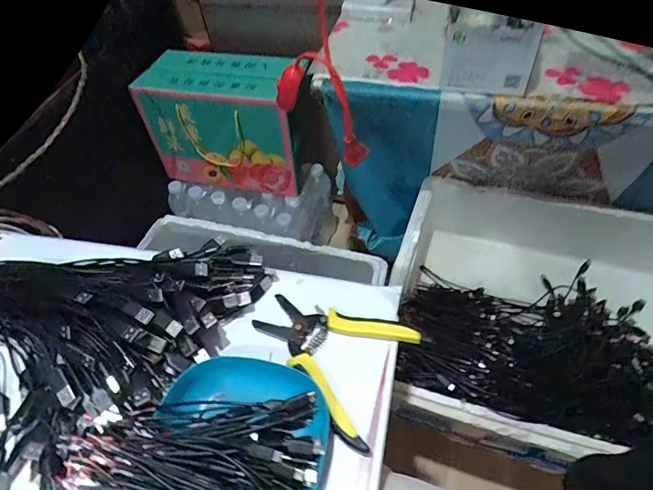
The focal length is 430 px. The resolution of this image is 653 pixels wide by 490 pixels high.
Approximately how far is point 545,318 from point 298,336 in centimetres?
52.2

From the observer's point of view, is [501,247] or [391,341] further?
[501,247]

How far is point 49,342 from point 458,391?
1.652ft

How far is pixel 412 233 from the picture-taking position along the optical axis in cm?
75.2

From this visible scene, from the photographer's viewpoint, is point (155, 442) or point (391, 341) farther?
point (391, 341)

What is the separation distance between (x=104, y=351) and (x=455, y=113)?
1.836 ft

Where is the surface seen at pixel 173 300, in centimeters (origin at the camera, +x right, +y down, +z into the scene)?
(-13.9, 5.1, 38.9)

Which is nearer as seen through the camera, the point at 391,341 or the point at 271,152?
the point at 391,341

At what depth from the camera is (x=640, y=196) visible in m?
0.72

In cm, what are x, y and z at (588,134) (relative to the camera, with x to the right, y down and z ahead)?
(39.5, -16.7, 64.4)

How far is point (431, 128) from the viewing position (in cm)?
70.0

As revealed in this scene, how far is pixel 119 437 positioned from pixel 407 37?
67.7cm

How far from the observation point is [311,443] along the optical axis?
0.33 m

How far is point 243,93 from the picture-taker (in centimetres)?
79.6

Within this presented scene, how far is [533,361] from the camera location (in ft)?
2.13

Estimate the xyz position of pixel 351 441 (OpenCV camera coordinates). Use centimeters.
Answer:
(2.0, 15.8, 34.3)

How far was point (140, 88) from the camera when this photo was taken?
810mm

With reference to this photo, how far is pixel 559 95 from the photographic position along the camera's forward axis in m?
0.61

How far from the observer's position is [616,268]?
2.672ft

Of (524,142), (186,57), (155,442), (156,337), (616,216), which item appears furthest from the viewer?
(186,57)

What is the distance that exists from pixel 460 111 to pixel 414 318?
32.3 cm

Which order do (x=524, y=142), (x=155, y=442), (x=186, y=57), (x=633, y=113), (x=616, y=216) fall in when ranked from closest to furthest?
(x=155, y=442)
(x=633, y=113)
(x=524, y=142)
(x=616, y=216)
(x=186, y=57)

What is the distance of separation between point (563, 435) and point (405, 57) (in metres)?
0.62
